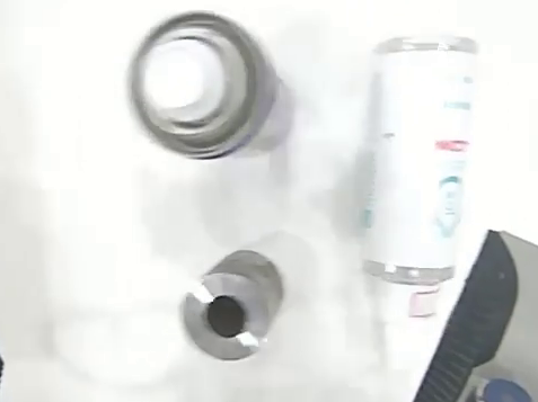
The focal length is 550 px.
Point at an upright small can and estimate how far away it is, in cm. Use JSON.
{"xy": [201, 99], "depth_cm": 14.8}
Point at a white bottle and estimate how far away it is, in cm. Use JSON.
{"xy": [422, 161], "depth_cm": 20.6}
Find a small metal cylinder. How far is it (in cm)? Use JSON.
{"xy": [232, 304], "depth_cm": 22.3}
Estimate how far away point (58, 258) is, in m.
0.29
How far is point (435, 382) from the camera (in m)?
0.10
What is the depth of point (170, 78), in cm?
14.6
